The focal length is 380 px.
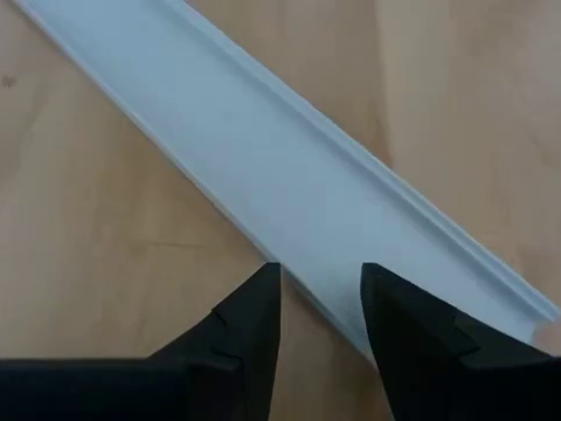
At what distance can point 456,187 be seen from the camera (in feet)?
0.46

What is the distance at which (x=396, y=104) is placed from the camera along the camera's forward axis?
0.511 ft

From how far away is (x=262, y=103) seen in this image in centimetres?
14.8

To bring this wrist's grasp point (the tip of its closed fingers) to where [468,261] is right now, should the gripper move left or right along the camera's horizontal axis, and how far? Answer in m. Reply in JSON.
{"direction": "right", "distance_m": 0.049}

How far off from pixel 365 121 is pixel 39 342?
13.1 centimetres

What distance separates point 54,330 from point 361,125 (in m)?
0.12

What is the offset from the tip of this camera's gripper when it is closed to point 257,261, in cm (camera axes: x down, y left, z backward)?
(-0.4, 2.0, -1.0)

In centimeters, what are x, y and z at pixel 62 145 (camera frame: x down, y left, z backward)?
(-2.3, 7.6, -13.3)

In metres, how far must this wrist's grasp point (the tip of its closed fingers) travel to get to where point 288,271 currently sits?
0.01

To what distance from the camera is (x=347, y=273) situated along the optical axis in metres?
0.12

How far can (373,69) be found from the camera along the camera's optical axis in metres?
0.16

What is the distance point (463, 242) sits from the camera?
12.6 cm

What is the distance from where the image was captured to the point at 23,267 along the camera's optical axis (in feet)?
0.37

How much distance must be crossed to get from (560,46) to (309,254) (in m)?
0.17

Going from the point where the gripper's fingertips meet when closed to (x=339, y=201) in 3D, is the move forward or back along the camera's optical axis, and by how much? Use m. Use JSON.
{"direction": "forward", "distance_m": 0.022}

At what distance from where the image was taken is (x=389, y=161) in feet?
0.46

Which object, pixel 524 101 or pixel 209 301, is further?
pixel 524 101

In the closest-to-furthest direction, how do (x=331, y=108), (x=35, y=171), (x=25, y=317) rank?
(x=25, y=317)
(x=35, y=171)
(x=331, y=108)

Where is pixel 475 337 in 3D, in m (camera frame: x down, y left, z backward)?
(0.022, -0.033, -0.063)

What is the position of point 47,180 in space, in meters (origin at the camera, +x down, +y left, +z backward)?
(-0.010, 0.077, -0.127)

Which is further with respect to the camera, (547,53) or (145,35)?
(547,53)

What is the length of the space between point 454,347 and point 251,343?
0.03 m

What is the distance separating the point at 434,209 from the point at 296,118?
0.201 ft

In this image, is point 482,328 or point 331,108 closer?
point 482,328

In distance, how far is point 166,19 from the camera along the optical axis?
16.4 cm

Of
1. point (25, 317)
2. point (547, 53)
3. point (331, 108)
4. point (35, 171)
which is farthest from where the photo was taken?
point (547, 53)

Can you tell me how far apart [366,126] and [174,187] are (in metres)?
0.08
